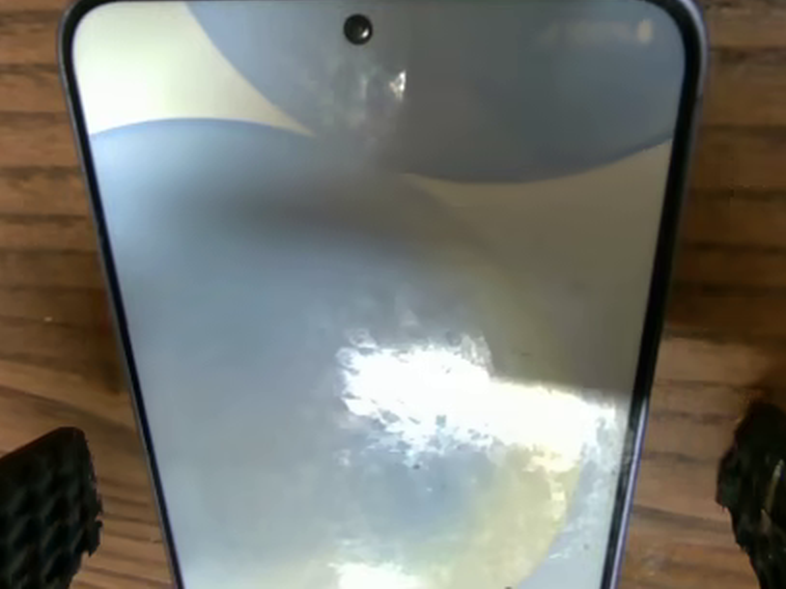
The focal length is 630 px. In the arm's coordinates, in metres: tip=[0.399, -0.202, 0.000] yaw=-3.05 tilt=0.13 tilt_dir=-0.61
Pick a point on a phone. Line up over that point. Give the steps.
Phone: pixel (387, 147)
Where the gripper would land: (393, 463)
Error right in the image ≈ 0.000 m
Error up in the image ≈ 0.049 m
Image right, in the arm's axes = (cos(yaw), sin(yaw)) = (cos(-3.05), sin(-3.05)) = (-0.996, -0.091)
Image up, in the arm's axes = (-sin(yaw), cos(yaw)) = (0.091, -0.996)
Move = error right × image right + error up × image up = 0.000 × (-0.996, -0.091) + 0.049 × (0.091, -0.996) = (0.004, -0.049) m
Goal = tip + move = (0.399, -0.202) + (0.004, -0.049) = (0.403, -0.251) m
Length of the move = √(0.004² + (-0.049)²) = 0.049 m
Lined up before the move (within 0.02 m)? 0.049 ≥ 0.02, so no
